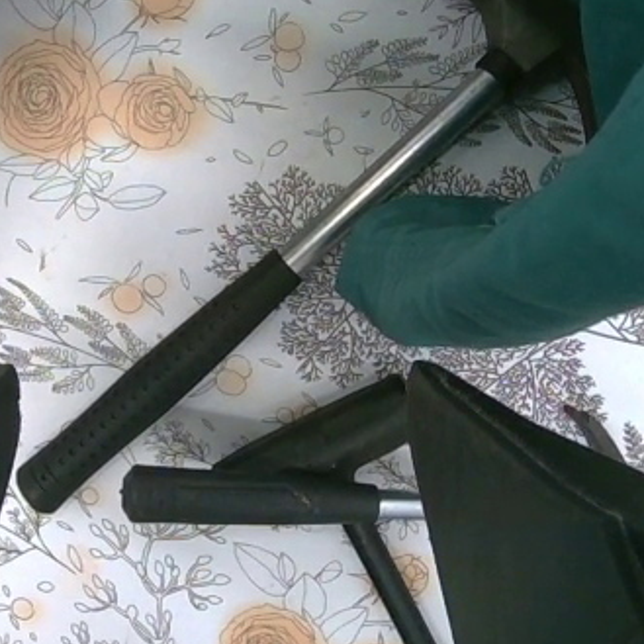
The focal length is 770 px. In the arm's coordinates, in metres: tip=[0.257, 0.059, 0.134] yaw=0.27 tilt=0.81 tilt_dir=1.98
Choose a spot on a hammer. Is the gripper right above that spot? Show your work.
Hammer: at (239, 304)
Going straight down, the gripper lands at: (263, 317)
Error right in the image ~ -0.007 m
Error up in the image ~ 0.004 m
Image right, in the arm's axes = (cos(yaw), sin(yaw)) = (cos(0.27), sin(0.27)) = (0.964, 0.267)
Image up, in the arm's axes = (-sin(yaw), cos(yaw)) = (-0.267, 0.964)
Move = error right * image right + error up * image up = -0.007 * (0.964, 0.267) + 0.004 * (-0.267, 0.964) = (-0.008, 0.002) m
Target = tip + move = (0.257, 0.059) + (-0.008, 0.002) = (0.249, 0.061) m
Distance to move = sqrt((-0.008)**2 + 0.002**2) = 0.008 m
Lined up (within 0.02 m)? 0.008 < 0.02, so yes
